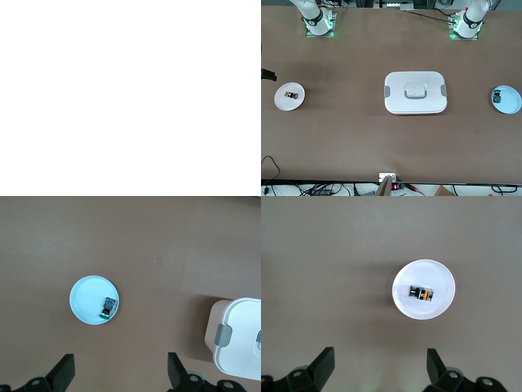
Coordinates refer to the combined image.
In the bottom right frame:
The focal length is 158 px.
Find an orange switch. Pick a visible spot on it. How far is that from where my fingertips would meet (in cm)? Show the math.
Where the fingertips would meet: pixel (382, 352), depth: about 16.4 cm
Orange switch: pixel (420, 293), depth: about 44.9 cm
Ahead = object depth - fingertip depth = 44.9 - 16.4 = 28.5 cm
Right of the fingertips: about 9.1 cm
Down from the fingertips: about -6.3 cm
Total distance = sqrt(ahead^2 + right^2 + down^2) = sqrt(28.5^2 + 9.1^2 + (-6.3)^2) = 30.6 cm
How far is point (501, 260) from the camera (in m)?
0.451
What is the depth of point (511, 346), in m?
0.538
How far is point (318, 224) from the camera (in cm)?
43.4
